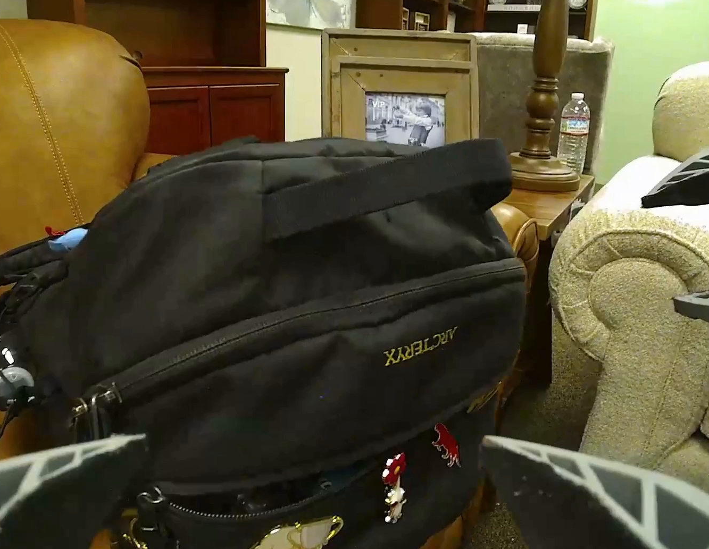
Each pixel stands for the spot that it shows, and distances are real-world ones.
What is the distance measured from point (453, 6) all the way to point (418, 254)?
4363 millimetres

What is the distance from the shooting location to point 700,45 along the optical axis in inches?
145.69

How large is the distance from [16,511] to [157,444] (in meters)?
0.152

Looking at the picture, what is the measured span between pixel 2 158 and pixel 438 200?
656 millimetres

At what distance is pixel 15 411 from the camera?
309 mm

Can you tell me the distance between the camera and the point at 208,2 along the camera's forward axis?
2191mm

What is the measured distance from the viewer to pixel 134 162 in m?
0.898

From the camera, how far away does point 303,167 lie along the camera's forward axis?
23.2cm

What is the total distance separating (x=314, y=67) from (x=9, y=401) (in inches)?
114.81

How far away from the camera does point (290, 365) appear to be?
214mm

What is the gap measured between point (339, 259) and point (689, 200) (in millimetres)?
227

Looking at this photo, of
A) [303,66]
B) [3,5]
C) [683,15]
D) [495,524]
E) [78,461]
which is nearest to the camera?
[78,461]

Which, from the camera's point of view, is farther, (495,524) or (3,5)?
(3,5)

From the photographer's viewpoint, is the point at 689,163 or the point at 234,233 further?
the point at 689,163

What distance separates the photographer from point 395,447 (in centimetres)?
25.0

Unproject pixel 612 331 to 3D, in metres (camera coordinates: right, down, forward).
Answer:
(0.383, 0.081, 0.761)

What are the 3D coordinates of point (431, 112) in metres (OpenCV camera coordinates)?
(0.158, -0.325, 1.046)

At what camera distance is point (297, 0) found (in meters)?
2.664

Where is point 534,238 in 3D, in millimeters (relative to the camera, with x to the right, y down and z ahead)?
(249, -50, 722)

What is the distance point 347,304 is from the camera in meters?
0.231

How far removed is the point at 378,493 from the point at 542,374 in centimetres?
135.9

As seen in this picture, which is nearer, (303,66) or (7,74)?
(7,74)

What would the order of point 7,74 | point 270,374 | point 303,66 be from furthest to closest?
point 303,66 → point 7,74 → point 270,374
